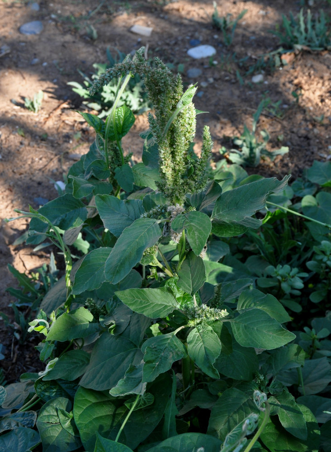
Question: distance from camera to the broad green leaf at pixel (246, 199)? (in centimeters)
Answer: 58.4 cm

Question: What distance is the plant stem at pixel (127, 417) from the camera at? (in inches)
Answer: 22.9 in

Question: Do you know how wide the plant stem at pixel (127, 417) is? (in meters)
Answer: 0.003 m

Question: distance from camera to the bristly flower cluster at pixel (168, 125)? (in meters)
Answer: 0.521 m

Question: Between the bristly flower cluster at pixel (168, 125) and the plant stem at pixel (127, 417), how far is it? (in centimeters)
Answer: 27.3 cm

